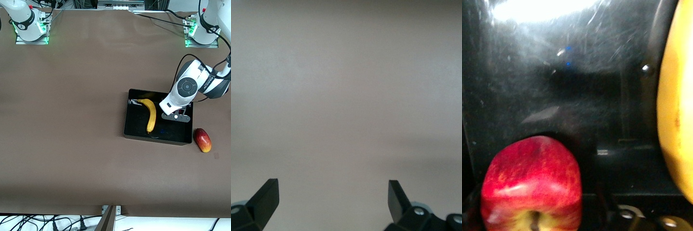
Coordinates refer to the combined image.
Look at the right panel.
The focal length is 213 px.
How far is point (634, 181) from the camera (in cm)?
18.2
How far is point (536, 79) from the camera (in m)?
0.163
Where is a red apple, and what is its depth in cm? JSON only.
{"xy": [531, 186], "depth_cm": 12.2}
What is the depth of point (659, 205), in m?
0.176
